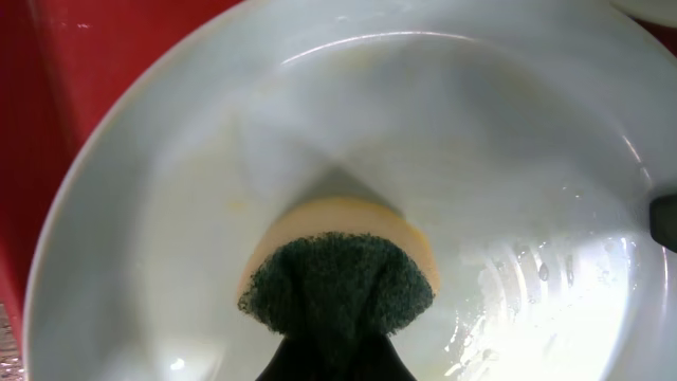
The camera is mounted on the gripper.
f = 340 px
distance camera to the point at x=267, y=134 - 94 mm.
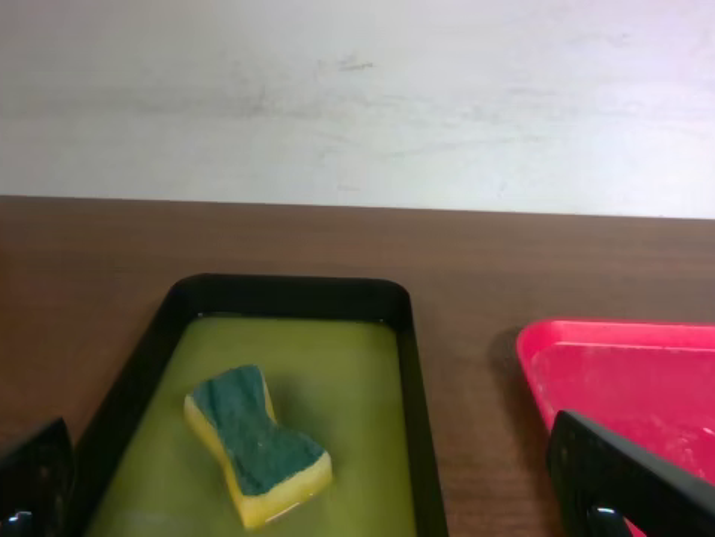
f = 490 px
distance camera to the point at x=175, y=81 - 548 mm.
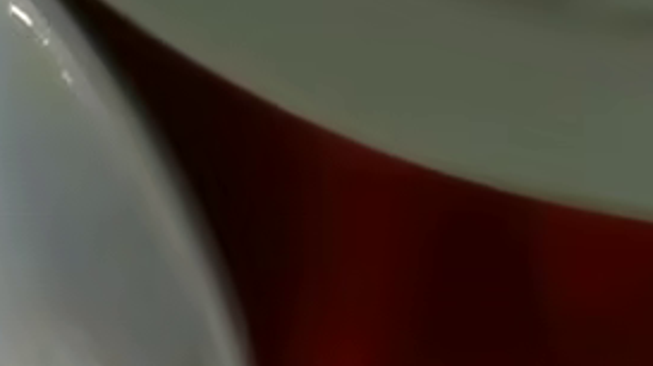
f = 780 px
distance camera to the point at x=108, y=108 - 90 mm.
